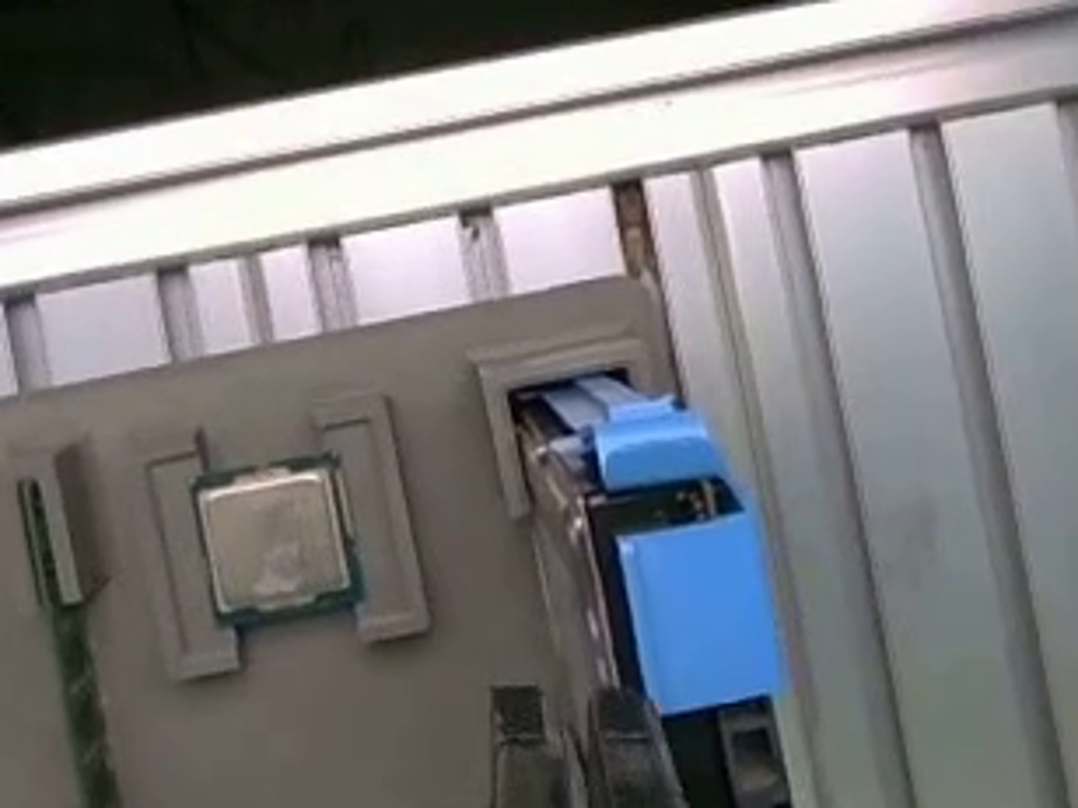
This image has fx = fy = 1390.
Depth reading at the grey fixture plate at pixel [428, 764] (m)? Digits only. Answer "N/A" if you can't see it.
0.346
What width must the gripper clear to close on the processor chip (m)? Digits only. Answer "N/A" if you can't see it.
0.034
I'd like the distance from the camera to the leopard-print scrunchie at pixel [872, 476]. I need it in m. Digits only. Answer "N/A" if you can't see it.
N/A
